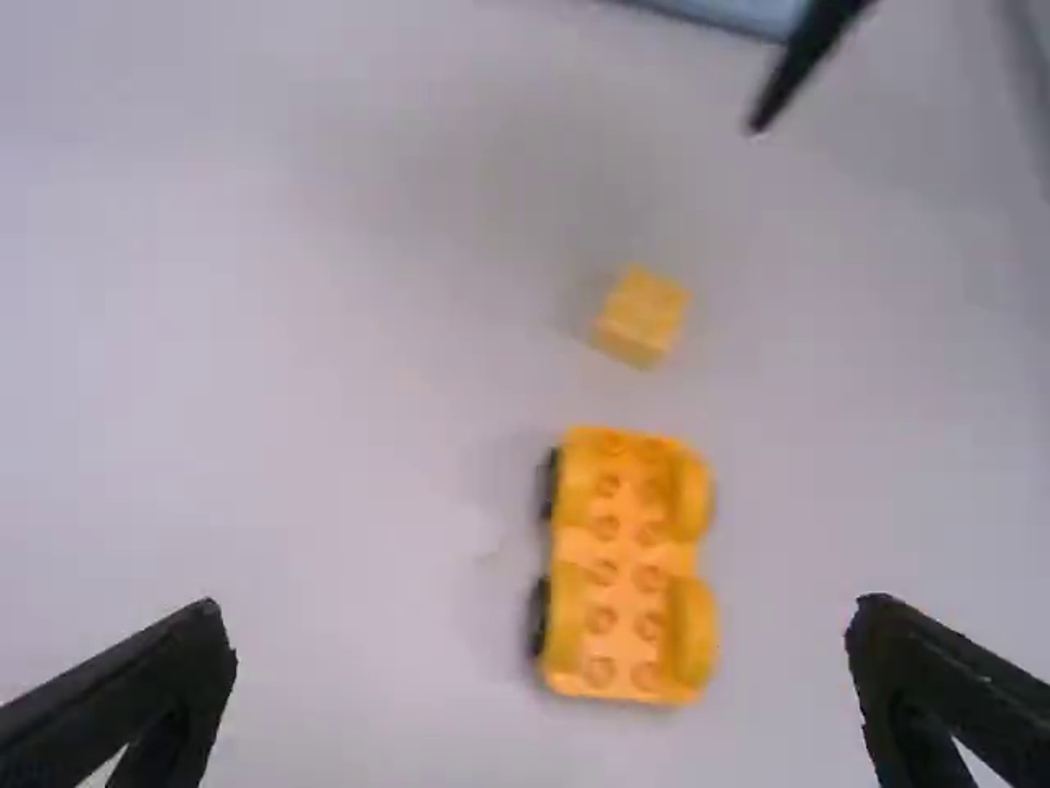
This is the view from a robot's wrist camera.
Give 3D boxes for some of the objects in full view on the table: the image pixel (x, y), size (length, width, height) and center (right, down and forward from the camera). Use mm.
orange toy car: [622, 611]; [92, 57, 32]; [34, 59, 228] mm
yellow cube: [640, 320]; [39, 33, 19]; [51, -32, 287] mm

